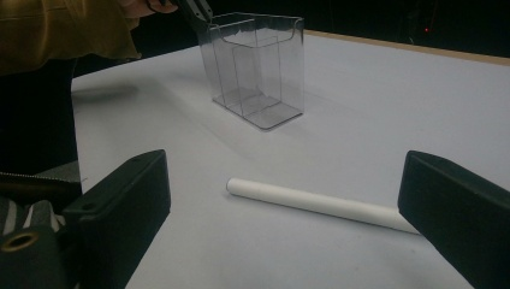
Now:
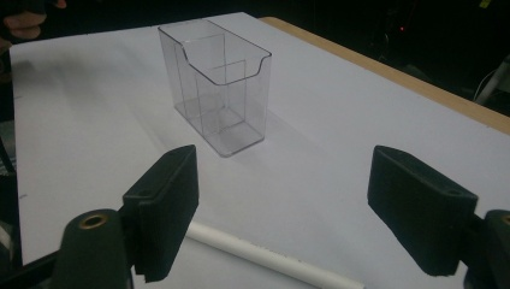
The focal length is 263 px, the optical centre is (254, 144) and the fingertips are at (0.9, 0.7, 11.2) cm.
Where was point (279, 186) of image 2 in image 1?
[326, 148]
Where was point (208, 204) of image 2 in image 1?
[256, 168]
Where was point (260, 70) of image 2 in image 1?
[293, 35]
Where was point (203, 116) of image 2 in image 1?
[243, 101]
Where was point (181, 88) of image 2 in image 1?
[219, 78]
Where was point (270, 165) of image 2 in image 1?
[313, 133]
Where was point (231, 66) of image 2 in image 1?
[263, 41]
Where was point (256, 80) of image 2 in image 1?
[291, 43]
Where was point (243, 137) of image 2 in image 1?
[282, 113]
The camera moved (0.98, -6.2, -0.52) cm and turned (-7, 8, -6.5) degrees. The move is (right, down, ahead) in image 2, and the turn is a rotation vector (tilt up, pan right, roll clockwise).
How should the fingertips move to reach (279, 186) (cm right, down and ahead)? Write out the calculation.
Same point in image 1: (326, 148)
Lens distortion: small
With the camera's turn undone = (326, 148) rotated by (7, -8, 6.5) degrees = (289, 122)
Parallax in y = 122 − 186 = -64 px
Pixels from centre = 122 − 144 = -22 px
Depth = (focal length × move down − pixels from centre × move ahead) / parallax = (263 × (-6.2) − (-22) × (-0.52)) / (-64) = (-1630.6 − 11.44) / (-64) = -1642.04 / (-64) = 25.7 cm
Right of the camera = (x − centre x) × depth / focal length = (279 − 254) × 25.7 / 263 = 2.4 cm
Down from the camera = (y − centre y) × depth / focal length = (186 − 144) × 25.7 / 263 = 4.1 cm
Offset = (right, down, depth) − fingertips = (2.4, 4.1, 25.7) − (0.9, 0.7, 11.2) = (1.5, 3.4, 14.5) cm
Between the fingers? no
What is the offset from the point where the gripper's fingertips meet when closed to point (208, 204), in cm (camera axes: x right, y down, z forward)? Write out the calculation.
Same point in image 1: (256, 168)
Lens distortion: small
With the camera's turn undone = (256, 168) rotated by (7, -8, 6.5) degrees = (218, 134)
Parallax in y = 134 − 204 = -70 px
Pixels from centre = 134 − 144 = -10 px
Depth = (focal length × move down − pixels from centre × move ahead) / parallax = (263 × (-6.2) − (-10) × (-0.52)) / (-70) = (-1630.6 − 5.2) / (-70) = -1635.8 / (-70) = 23.4 cm
Right of the camera = (x − centre x) × depth / focal length = (208 − 254) × 23.4 / 263 = -4.1 cm
Down from the camera = (y − centre y) × depth / focal length = (204 − 144) × 23.4 / 263 = 5.3 cm
Offset = (right, down, depth) − fingertips = (-4.1, 5.3, 23.4) − (0.9, 0.7, 11.2) = (-5.0, 4.6, 12.2) cm
Between the fingers? no
